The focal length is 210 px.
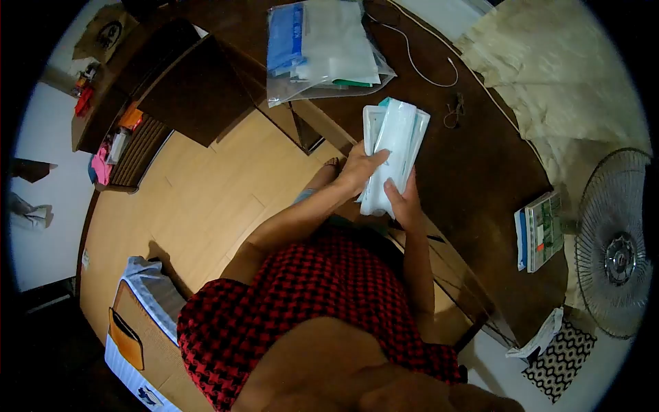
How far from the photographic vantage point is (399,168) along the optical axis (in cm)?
38.0

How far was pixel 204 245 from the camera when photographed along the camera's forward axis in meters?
1.171

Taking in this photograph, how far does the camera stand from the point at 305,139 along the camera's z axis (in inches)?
42.54

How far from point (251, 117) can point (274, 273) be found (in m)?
1.114

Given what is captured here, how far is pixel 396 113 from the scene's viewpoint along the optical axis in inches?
13.30

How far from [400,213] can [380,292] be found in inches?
5.78

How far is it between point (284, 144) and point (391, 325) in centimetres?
107.8

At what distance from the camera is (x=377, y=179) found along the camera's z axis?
0.409 m

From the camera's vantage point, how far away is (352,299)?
277 mm

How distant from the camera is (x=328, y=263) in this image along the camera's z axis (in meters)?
0.315

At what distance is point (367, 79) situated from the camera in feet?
1.367

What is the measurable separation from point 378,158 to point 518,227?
1.742ft

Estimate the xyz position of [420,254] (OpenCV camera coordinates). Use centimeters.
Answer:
(16.3, 8.1, 37.5)

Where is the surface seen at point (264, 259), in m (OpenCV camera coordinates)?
(-0.107, 0.073, 0.304)

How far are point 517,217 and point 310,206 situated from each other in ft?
2.049

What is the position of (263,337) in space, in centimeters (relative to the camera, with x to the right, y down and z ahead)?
(-7.2, 12.8, 17.8)

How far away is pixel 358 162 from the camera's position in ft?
1.151
